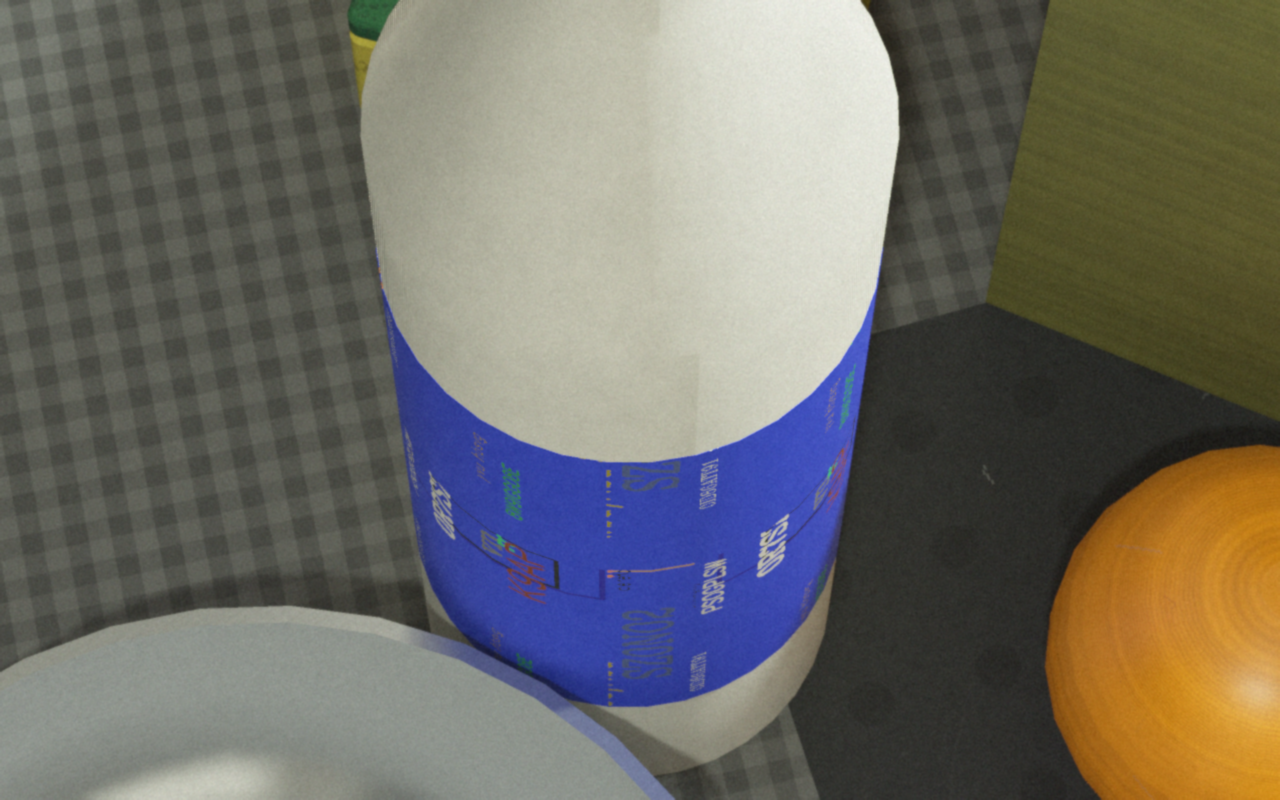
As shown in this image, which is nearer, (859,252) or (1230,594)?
(859,252)

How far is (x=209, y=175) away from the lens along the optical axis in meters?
0.72

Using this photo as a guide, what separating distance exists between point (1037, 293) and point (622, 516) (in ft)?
0.55

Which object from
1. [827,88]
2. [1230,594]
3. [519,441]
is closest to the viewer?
[827,88]

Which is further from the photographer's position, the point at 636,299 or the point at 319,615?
the point at 319,615

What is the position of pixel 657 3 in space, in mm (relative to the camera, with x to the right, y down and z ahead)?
(2, -49, 454)

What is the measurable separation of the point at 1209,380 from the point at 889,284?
0.07 metres

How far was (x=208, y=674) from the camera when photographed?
0.63 meters

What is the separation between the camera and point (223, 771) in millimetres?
645

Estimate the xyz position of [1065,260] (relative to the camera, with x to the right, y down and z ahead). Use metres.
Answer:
(0.079, -0.026, 0.678)

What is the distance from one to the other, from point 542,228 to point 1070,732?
0.628 feet

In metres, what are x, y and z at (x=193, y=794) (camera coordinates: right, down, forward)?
(-0.079, 0.070, 0.646)

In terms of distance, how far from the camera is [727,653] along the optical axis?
618 mm

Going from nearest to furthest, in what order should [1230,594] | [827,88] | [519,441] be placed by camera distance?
[827,88] < [519,441] < [1230,594]

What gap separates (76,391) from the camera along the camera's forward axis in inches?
27.53

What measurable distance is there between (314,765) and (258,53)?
0.524 feet

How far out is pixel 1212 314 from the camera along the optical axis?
0.67 m

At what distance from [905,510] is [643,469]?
0.540 ft

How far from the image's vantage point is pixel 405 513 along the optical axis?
0.69 meters

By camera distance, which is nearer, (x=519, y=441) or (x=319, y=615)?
(x=519, y=441)

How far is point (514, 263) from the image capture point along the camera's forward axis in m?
0.49

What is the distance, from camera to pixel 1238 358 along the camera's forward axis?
26.86 inches

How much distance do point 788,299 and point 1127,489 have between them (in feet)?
0.68
